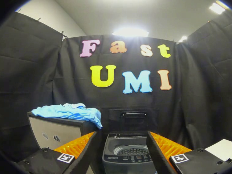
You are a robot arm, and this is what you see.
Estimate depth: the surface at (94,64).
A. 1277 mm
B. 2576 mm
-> A
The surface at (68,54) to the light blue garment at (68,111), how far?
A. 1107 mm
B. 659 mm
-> A
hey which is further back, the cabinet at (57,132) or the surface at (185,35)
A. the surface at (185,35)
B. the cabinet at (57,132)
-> A
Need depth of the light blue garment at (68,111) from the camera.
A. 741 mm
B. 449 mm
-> B
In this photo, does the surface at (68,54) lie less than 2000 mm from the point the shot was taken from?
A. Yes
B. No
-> A
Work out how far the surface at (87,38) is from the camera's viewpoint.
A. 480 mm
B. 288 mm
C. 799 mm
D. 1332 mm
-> D
